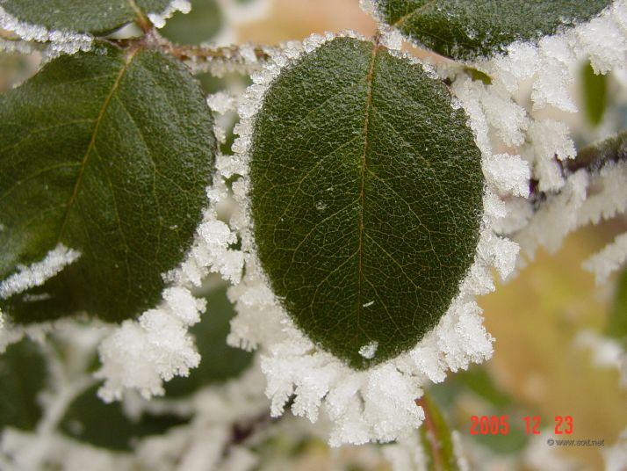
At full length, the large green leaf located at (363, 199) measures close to 1.4 inches.
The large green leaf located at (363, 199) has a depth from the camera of 3.7 inches.
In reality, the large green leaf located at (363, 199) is 1.0 inches wide.
